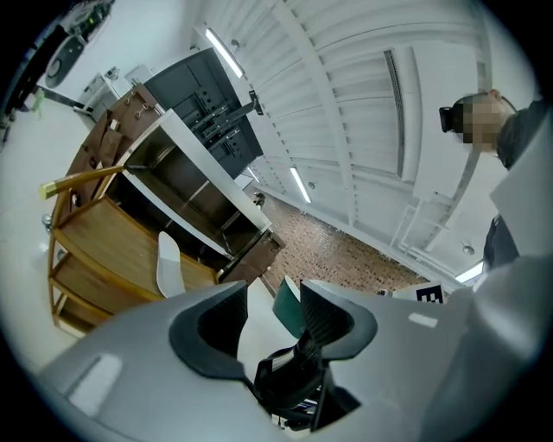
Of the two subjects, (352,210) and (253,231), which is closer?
(253,231)

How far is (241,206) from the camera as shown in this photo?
0.635 meters

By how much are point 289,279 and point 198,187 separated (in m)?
2.412

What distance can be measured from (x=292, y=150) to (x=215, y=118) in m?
2.647

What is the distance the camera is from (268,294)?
3.047 m

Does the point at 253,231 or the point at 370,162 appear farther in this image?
the point at 370,162

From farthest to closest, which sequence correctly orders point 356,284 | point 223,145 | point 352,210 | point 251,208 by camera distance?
point 352,210, point 356,284, point 223,145, point 251,208

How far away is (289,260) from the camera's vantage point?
3.526 metres

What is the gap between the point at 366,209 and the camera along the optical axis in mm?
2645

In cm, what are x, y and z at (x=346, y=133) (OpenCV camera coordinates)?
(111.6, -137.5, 170.0)

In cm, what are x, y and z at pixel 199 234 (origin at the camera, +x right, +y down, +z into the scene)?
(-38.6, 7.3, 59.3)

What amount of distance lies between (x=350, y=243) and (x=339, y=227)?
57.3 cm

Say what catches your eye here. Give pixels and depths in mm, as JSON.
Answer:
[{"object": "slipper", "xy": [168, 264], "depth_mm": 370}]

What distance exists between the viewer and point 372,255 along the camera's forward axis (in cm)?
256.0

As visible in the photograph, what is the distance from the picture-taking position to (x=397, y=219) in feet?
6.793

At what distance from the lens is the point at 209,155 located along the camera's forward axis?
48.2 cm

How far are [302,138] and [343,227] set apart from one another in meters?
2.500

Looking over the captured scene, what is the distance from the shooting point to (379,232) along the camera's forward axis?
274.9 cm
